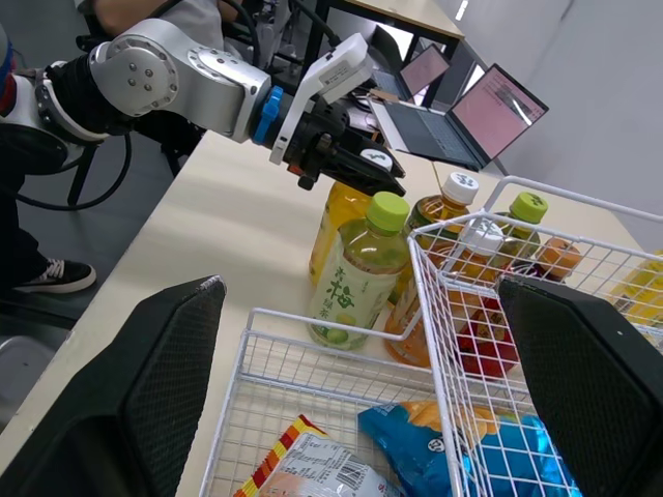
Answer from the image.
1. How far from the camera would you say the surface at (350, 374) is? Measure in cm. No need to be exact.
36cm or so.
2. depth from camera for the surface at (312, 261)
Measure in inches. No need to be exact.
Maybe 17in.
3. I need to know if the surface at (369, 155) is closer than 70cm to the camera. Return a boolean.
True
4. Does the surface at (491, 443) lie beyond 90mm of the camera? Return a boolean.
True
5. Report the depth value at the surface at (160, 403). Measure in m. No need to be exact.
Around 0.06m.
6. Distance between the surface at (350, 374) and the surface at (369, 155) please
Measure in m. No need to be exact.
My estimate is 0.19m.
